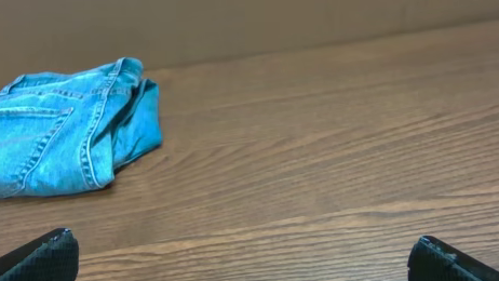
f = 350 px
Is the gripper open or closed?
The gripper is open, with its two tips wide apart.
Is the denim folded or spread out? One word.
Folded
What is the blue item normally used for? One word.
Wearing
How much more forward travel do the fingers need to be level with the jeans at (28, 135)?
268 millimeters
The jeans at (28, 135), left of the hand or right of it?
left
